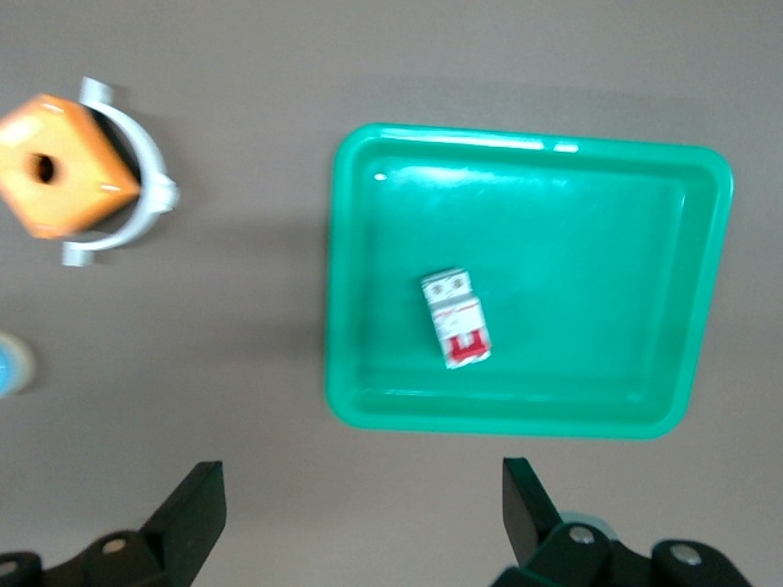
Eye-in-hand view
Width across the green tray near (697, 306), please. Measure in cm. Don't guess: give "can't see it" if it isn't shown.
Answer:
Best guess: 33.2 centimetres.
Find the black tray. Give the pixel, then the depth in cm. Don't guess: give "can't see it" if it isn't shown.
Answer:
can't see it
